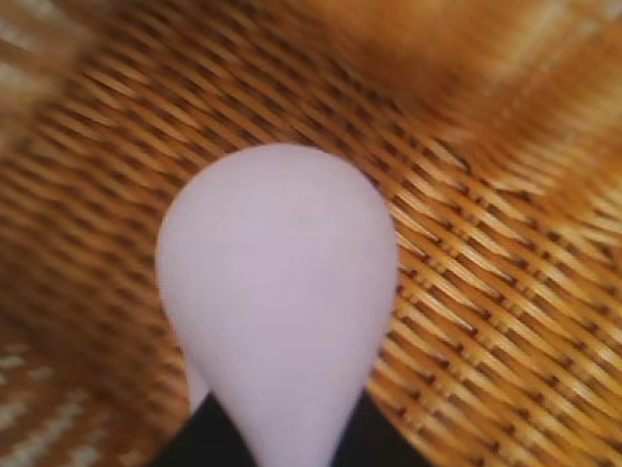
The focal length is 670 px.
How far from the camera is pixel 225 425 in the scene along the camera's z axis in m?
0.09

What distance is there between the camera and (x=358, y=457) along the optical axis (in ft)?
0.26

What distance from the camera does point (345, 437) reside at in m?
0.08

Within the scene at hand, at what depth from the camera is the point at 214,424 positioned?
0.280 ft
